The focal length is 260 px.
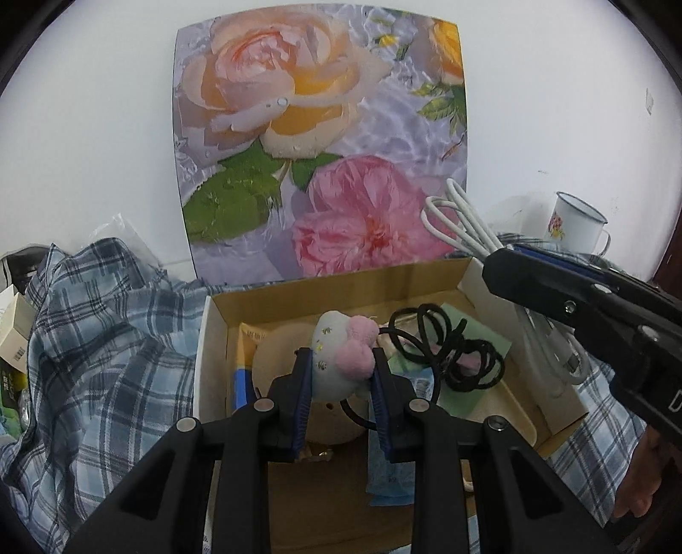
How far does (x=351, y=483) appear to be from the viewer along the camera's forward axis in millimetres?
123

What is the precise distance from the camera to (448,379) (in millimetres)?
148

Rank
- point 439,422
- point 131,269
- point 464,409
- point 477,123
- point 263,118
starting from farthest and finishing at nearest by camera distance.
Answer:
point 477,123, point 131,269, point 263,118, point 464,409, point 439,422

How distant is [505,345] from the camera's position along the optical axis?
0.172m

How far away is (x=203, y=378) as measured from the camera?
0.446 feet

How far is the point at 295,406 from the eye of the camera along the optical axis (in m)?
0.078

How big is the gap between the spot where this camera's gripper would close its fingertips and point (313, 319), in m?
0.088

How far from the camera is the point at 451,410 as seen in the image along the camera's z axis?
0.464 feet

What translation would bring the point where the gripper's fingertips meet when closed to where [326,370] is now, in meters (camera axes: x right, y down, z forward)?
(-0.006, -0.001, -0.027)

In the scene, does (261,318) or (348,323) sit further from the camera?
(261,318)

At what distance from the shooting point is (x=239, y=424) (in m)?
0.066

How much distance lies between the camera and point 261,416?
0.231 feet

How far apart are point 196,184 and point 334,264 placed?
0.527 feet

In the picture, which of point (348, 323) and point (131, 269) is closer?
point (348, 323)

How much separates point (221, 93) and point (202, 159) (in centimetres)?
6.6

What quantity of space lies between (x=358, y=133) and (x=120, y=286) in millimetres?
281

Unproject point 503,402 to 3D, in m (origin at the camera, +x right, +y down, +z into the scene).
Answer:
(0.122, 0.086, 0.156)

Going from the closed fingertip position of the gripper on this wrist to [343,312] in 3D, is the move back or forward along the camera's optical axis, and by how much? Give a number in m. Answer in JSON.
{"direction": "forward", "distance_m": 0.093}

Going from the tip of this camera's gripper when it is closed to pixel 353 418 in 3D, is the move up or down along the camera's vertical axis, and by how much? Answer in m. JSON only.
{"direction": "down", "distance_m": 0.029}

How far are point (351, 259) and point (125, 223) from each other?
0.295 metres

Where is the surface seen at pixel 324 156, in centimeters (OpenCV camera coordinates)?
(-1.5, -11.9, 21.6)

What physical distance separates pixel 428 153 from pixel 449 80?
0.301 ft

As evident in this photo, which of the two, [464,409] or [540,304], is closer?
[540,304]

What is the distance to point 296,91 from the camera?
0.183 m

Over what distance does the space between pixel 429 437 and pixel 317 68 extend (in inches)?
10.58

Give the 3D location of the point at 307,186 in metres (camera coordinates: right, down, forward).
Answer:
(-0.031, -0.092, 0.227)

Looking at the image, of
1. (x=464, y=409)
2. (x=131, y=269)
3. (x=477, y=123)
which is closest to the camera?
(x=464, y=409)
